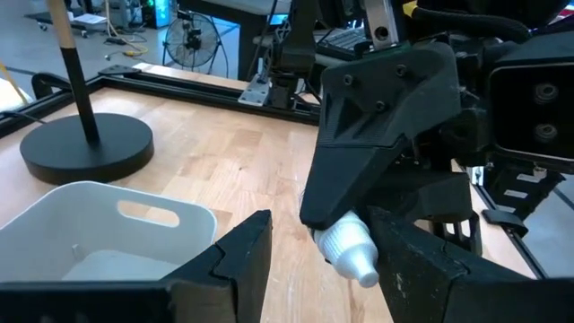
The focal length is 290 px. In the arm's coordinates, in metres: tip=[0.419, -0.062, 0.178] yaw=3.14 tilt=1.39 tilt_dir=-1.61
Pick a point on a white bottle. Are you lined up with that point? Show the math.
White bottle: at (347, 248)
Going straight down, the gripper lands at: (316, 215)
Offset right in the image ≈ 0.008 m
Offset up in the image ≈ -0.018 m
Image right, in the arm's axes = (cos(yaw), sin(yaw)) = (cos(3.14), sin(3.14)) = (-1.000, 0.002)
Image up, in the arm's axes = (-sin(yaw), cos(yaw)) = (-0.002, -1.000)
Move = offset right × image right + offset up × image up = 0.008 × (-1.000, 0.002) + (-0.018) × (-0.002, -1.000) = (-0.008, 0.018) m
New position = tip + move = (0.419, -0.062) + (-0.008, 0.018) = (0.411, -0.044) m
Distance to move = √((-0.008)² + 0.018²) = 0.01970 m
Lined up (within 0.02 m)? 0.01970 < 0.02, so yes
